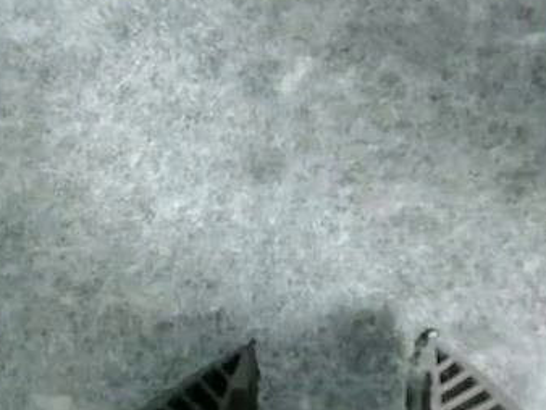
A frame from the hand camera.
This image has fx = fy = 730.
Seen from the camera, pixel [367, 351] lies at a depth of 13 centimeters.
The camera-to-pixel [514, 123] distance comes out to 13 centimeters.
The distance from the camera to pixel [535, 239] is 13 centimeters.
